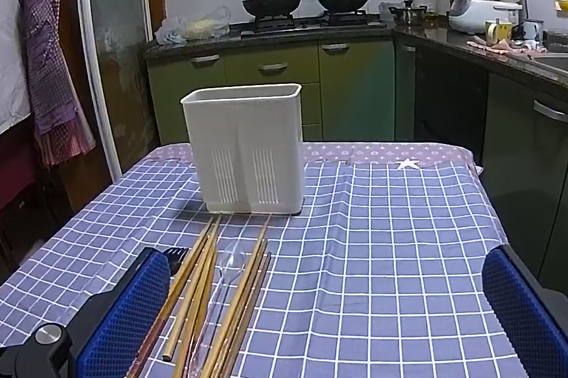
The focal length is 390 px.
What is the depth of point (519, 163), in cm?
99.6
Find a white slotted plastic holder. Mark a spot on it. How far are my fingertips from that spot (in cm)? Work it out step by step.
Where the fingertips would meet: pixel (324, 253), depth ~ 12.9 cm
White slotted plastic holder: pixel (248, 148), depth ~ 46.3 cm
Ahead = object depth - fingertip depth = 46.3 - 12.9 = 33.4 cm
Right of the fingertips ~ -8.9 cm
Down from the fingertips ~ -3.5 cm
Total distance = sqrt(ahead**2 + right**2 + down**2) = sqrt(33.4**2 + (-8.9)**2 + (-3.5)**2) = 34.7 cm
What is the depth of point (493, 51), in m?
1.142
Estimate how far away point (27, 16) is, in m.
1.039
